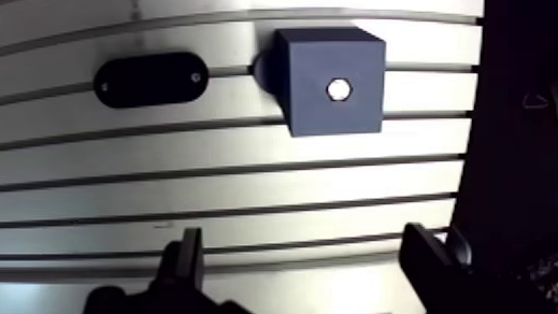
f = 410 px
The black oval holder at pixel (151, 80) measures 4.7 cm across.
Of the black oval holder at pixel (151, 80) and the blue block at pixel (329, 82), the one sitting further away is the black oval holder.
